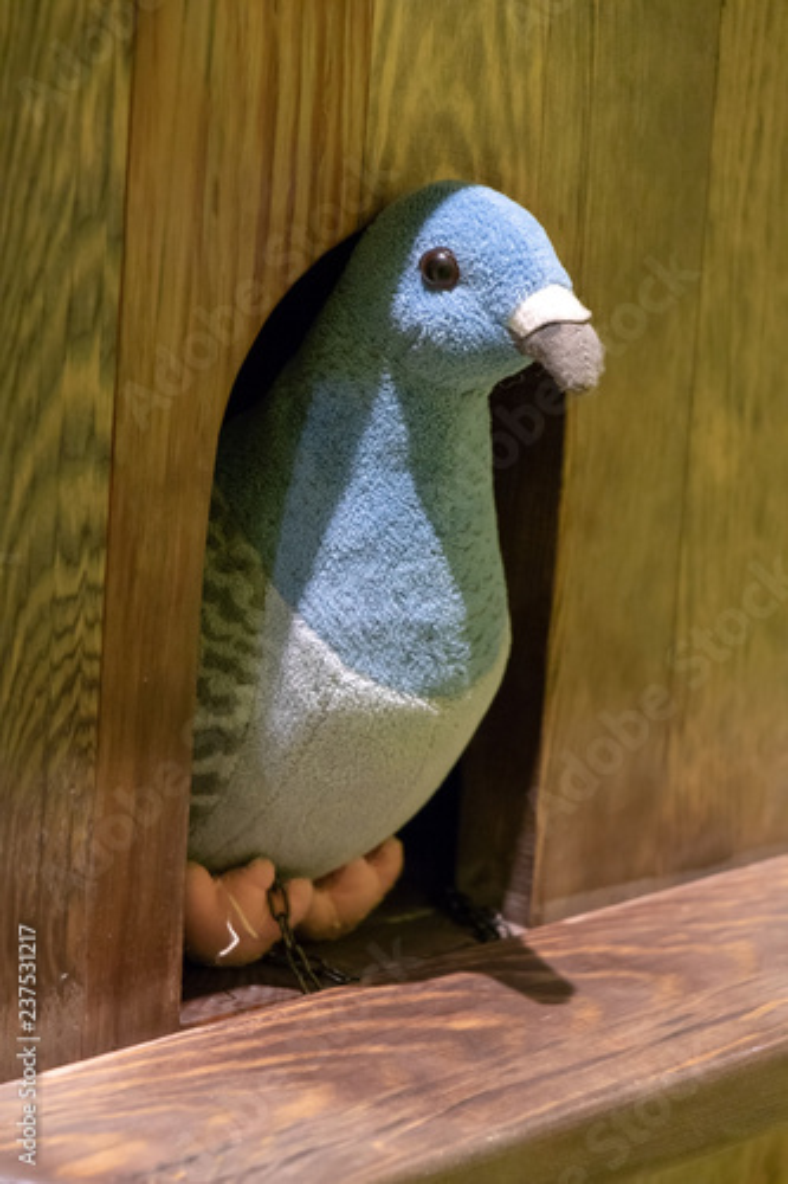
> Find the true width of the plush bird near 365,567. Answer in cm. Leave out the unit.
10.1
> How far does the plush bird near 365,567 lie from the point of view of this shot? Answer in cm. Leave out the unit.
76.7
